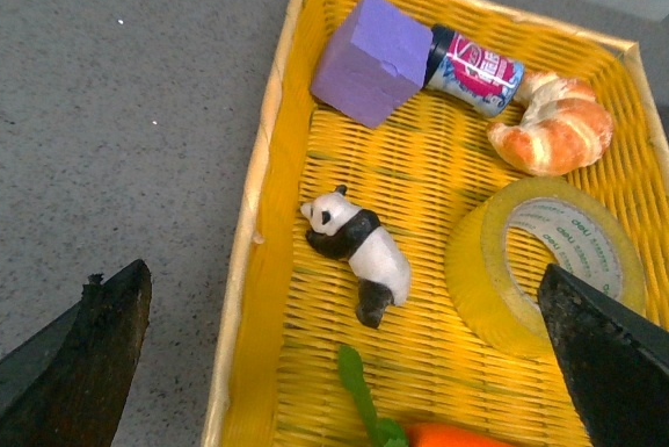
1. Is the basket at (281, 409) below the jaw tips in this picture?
Yep
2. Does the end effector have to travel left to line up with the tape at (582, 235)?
Nope
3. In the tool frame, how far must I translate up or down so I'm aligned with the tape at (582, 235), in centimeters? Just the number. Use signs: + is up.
-11.2
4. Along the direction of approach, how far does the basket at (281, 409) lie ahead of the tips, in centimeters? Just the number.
8.1
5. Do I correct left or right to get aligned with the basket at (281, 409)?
left
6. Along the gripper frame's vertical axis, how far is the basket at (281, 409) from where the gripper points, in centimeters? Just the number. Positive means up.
-16.0
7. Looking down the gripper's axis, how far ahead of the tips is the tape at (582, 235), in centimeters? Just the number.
17.6
